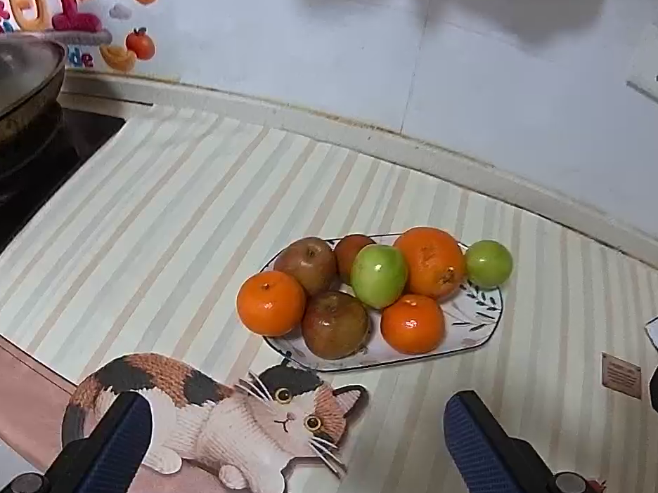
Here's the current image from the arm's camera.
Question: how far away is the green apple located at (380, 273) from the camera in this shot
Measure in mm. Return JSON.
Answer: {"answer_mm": 389}

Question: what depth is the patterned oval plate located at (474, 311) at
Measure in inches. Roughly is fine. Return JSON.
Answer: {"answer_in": 18}

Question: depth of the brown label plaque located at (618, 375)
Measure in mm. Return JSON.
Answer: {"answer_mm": 424}

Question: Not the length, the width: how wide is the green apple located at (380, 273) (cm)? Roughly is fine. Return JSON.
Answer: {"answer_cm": 5}

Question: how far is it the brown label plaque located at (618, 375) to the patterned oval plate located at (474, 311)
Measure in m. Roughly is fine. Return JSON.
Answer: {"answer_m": 0.23}

